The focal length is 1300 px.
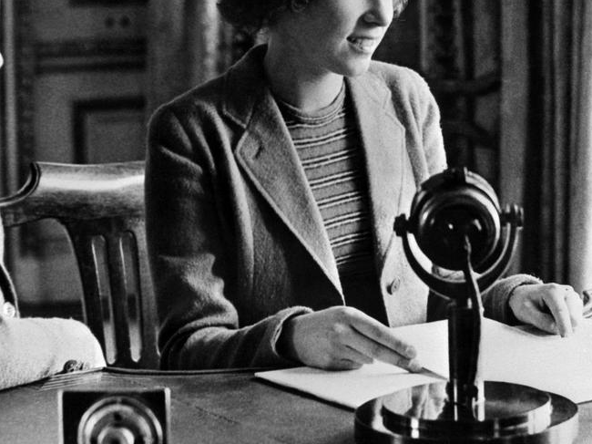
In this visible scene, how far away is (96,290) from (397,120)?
58 cm

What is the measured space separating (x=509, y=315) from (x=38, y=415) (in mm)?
710

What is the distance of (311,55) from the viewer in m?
2.07

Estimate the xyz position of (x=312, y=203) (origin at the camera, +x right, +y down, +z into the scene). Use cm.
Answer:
(3, -3, 202)

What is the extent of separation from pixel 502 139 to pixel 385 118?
1.30 m

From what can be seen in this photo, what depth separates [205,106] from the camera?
6.69ft

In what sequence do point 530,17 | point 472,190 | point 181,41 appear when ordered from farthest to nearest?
point 181,41, point 530,17, point 472,190

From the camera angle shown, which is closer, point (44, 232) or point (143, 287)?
point (143, 287)

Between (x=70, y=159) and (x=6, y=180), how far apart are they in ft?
0.82

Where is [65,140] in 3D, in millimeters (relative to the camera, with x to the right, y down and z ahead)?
(-868, -305, 4871)

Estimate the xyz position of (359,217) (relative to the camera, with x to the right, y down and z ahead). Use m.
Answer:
(0.10, -0.01, 2.13)

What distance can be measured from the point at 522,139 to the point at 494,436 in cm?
223

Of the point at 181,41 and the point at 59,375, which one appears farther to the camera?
the point at 181,41

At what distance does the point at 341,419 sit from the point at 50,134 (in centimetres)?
363

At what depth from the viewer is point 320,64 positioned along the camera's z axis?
207 centimetres

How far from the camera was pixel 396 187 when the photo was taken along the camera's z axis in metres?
2.14

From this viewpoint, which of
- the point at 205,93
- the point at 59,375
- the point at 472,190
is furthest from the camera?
the point at 205,93

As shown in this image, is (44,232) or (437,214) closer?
(437,214)

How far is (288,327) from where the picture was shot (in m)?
1.66

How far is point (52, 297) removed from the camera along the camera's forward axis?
4914mm

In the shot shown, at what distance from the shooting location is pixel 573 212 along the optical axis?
319 cm

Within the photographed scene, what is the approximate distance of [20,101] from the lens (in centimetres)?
480

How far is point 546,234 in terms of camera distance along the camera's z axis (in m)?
3.38
